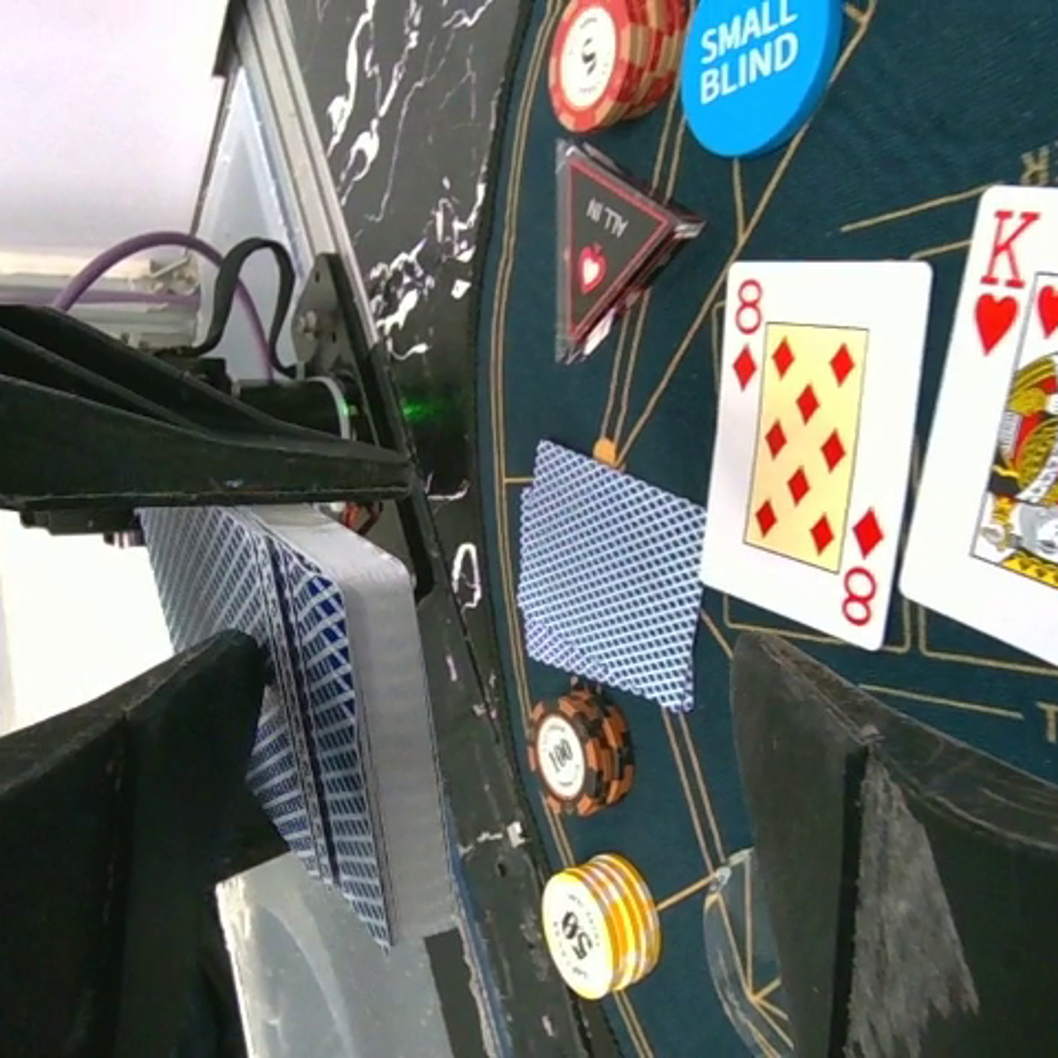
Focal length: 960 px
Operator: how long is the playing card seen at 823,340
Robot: Approximately 87 millimeters
